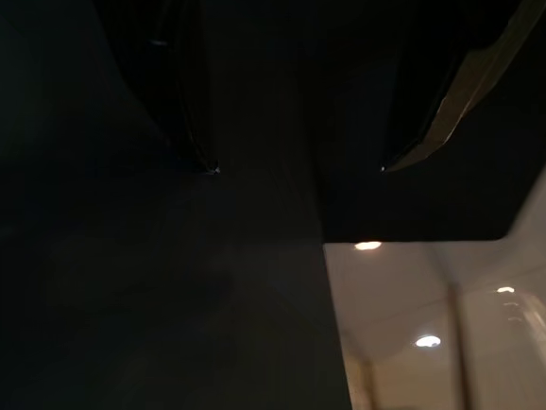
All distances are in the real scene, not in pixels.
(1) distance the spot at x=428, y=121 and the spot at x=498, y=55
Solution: 0.7 inches
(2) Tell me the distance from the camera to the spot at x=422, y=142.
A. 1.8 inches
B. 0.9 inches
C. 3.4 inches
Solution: C.
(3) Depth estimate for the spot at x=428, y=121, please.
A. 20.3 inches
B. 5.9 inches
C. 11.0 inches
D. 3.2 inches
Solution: D.
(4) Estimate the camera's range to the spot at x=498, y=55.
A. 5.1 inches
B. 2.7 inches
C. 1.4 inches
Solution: B.
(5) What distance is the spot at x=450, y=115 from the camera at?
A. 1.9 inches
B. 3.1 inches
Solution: B.
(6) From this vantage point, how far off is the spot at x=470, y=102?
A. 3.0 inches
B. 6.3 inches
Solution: A.
